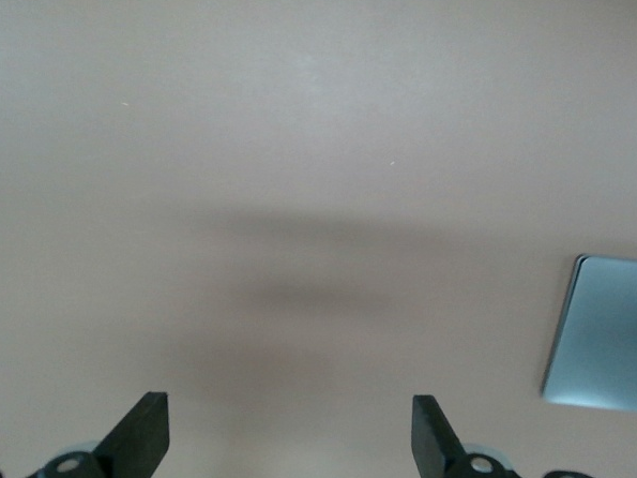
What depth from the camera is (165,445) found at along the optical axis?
0.15 metres

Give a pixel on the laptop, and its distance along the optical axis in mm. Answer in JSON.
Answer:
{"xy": [606, 347], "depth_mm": 541}

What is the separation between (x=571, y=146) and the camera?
49.2 centimetres

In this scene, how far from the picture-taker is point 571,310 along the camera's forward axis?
53.2 centimetres

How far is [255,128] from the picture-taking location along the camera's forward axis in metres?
0.50

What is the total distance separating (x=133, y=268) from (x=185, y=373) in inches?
6.43

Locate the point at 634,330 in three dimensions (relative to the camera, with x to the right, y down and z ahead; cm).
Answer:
(41.2, 11.9, 53.5)

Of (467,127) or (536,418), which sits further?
(536,418)

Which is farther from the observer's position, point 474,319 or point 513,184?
point 474,319

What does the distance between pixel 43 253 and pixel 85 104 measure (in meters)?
0.20

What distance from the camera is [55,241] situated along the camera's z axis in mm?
539

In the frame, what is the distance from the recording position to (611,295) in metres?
0.53

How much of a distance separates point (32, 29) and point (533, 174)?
615 millimetres

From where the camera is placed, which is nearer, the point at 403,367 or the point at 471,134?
the point at 471,134

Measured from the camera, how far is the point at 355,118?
49.3 centimetres

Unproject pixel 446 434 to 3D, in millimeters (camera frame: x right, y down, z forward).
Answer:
(37, 57, 119)

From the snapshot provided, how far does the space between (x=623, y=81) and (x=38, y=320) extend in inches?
31.39

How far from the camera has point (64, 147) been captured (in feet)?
1.68
